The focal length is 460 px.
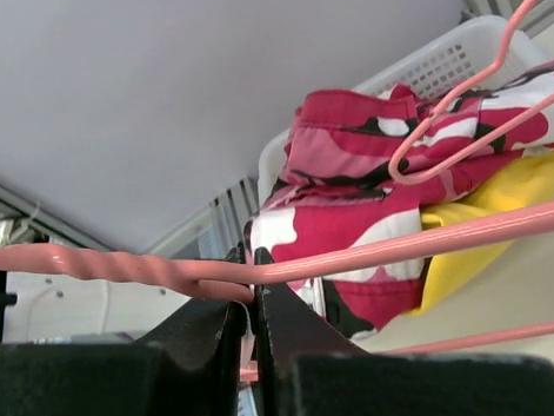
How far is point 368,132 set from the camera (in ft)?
1.23

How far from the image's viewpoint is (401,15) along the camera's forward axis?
66.1 centimetres

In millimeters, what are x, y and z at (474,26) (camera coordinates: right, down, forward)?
(232, -213, 539)

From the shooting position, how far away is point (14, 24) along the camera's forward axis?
0.56 m

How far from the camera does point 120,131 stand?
69.6cm

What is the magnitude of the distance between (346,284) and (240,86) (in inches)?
16.73

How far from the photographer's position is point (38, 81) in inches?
24.33

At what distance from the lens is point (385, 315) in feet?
1.16

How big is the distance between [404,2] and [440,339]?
457mm

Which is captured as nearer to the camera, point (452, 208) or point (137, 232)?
point (452, 208)

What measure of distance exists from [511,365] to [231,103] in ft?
2.29

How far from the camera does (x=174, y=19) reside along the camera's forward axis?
59.9 cm

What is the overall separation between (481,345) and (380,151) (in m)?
0.23

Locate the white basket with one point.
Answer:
[446,57]

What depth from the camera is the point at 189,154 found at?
2.479ft

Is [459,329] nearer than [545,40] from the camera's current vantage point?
Yes

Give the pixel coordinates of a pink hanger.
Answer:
(413, 242)

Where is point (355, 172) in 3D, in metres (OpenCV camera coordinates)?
(0.062, -0.028, 0.369)

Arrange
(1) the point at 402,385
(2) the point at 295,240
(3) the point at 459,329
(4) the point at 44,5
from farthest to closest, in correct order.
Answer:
(4) the point at 44,5
(3) the point at 459,329
(2) the point at 295,240
(1) the point at 402,385
